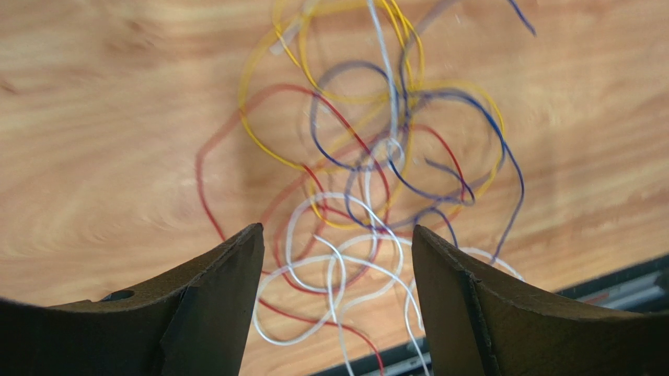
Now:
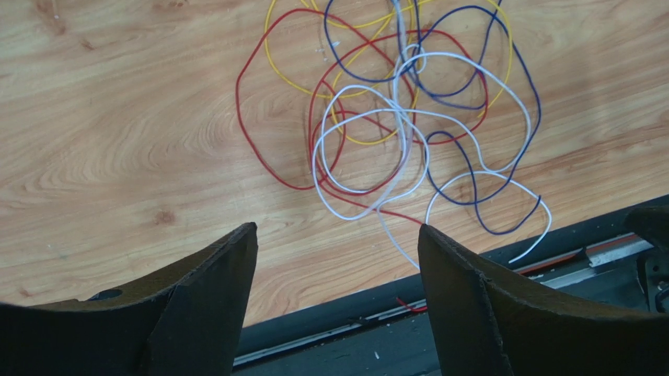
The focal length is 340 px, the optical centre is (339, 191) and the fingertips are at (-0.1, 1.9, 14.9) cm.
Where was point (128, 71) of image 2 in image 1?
[68, 124]
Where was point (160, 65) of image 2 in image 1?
[112, 119]
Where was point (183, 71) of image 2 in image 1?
[142, 127]
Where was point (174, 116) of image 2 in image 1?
[128, 180]
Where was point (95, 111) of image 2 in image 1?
[18, 171]
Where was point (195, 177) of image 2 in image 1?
[152, 252]
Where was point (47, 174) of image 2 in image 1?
out of view
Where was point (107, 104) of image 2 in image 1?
[36, 163]
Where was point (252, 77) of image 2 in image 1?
[227, 141]
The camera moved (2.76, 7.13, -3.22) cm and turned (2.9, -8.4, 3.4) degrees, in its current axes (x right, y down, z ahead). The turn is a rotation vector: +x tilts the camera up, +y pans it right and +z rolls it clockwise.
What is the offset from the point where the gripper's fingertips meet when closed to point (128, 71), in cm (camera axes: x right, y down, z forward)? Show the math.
Match in image 1: (68, 124)
Lens distortion: small
With the camera's turn undone = (68, 124) rotated by (-2.9, 8.4, -3.4) degrees = (140, 160)
Disparity in y = 160 − 71 = 89 px
Pixels from centre = 160 − 191 = -31 px
Depth = (focal length × move down − pixels from centre × move ahead) ÷ disparity = (340 × 7.13 − (-31) × (-3.22)) ÷ 89 = (2424.2 − 99.82) ÷ 89 = 2324.38 ÷ 89 = 26.1 cm
Right of the camera = (x − centre x) × depth ÷ focal length = (128 − 339) × 26.1 ÷ 340 = -16.2 cm
Down from the camera = (y − centre y) × depth ÷ focal length = (71 − 191) × 26.1 ÷ 340 = -9.2 cm
From the fingertips = (right, down, depth) − fingertips = (-16.2, -9.2, 26.1) − (-0.1, 1.9, 14.9) = (-16.1, -11.1, 11.2) cm
Would closing now pinch that exact spot? no
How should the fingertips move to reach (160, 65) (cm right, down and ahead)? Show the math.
Match in image 1: (112, 119)
Lens distortion: small
With the camera's turn undone = (112, 119) rotated by (-2.9, 8.4, -3.4) degrees = (177, 153)
Disparity in y = 153 − 65 = 88 px
Pixels from centre = 153 − 191 = -38 px
Depth = (focal length × move down − pixels from centre × move ahead) ÷ disparity = (340 × 7.13 − (-38) × (-3.22)) ÷ 88 = (2424.2 − 122.36) ÷ 88 = 2301.84 ÷ 88 = 26.2 cm
Right of the camera = (x − centre x) × depth ÷ focal length = (160 − 339) × 26.2 ÷ 340 = -13.8 cm
Down from the camera = (y − centre y) × depth ÷ focal length = (65 − 191) × 26.2 ÷ 340 = -9.7 cm
From the fingertips = (right, down, depth) − fingertips = (-13.8, -9.7, 26.2) − (-0.1, 1.9, 14.9) = (-13.7, -11.6, 11.3) cm
Would closing now pinch that exact spot? no
